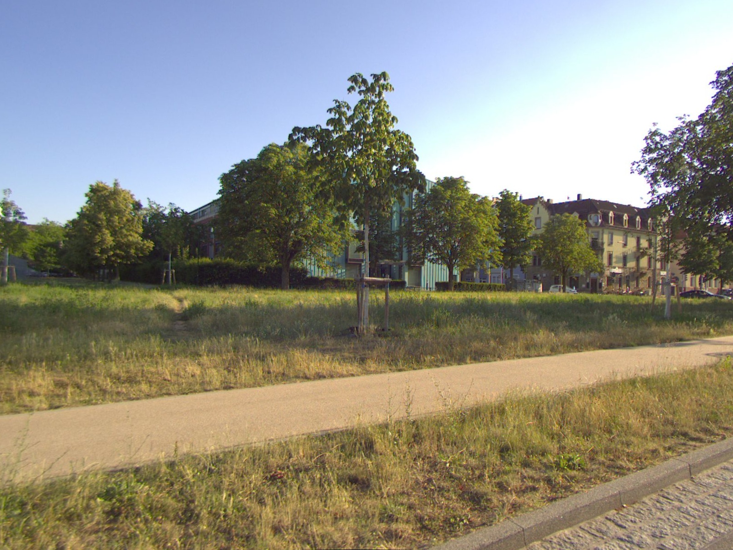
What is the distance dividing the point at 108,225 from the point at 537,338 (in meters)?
39.5

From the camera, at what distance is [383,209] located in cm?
1037

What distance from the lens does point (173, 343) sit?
8474 mm

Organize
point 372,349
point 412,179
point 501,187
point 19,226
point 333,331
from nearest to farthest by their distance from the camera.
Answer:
1. point 372,349
2. point 412,179
3. point 333,331
4. point 19,226
5. point 501,187

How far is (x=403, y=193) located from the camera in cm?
933

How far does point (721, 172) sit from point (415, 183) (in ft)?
64.3

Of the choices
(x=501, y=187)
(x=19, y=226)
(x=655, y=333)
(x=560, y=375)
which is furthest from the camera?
(x=501, y=187)

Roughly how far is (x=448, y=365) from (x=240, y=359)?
3312mm

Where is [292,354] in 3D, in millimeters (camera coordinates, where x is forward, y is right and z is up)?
(6849, -1126, -1171)

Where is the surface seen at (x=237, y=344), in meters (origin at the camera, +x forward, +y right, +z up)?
(7.80, -2.25, -1.16)

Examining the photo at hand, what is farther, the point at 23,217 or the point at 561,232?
the point at 561,232

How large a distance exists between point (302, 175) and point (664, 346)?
8.71m

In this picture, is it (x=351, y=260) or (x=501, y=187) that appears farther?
(x=351, y=260)

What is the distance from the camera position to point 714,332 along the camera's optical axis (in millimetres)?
12930

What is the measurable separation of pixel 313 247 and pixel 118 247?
1827 centimetres

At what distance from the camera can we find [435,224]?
4044 cm

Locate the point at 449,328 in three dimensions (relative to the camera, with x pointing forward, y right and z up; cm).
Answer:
(925, 170, -106)

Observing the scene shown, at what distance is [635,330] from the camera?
38.1 ft

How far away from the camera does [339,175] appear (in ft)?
26.7

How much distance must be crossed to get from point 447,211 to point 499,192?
441 inches

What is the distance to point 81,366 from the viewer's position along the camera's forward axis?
600 centimetres

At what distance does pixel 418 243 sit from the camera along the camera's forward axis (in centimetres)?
4541

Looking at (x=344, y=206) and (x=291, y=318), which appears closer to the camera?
(x=344, y=206)
